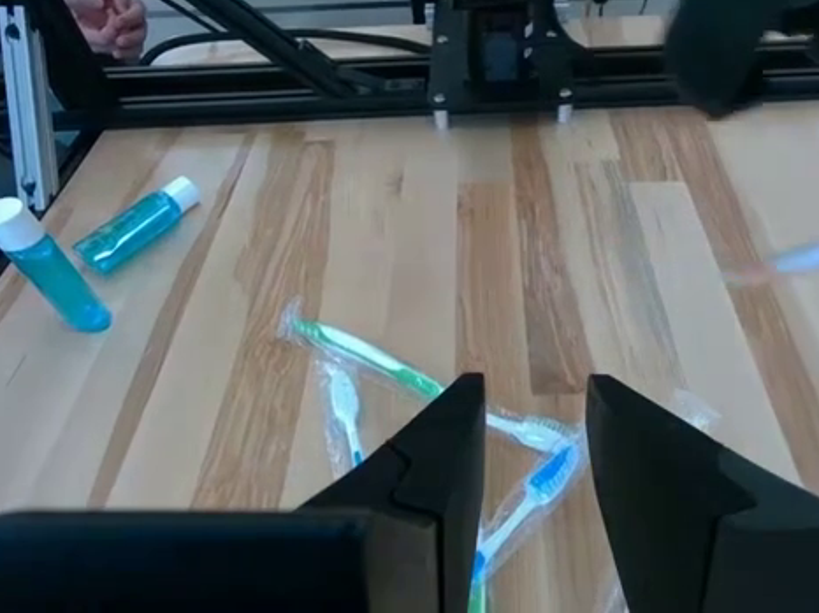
left or right the blue bottle at [7, 220] ... Left
the blue bottle at [7, 220] distance from lens ... 29.8 centimetres
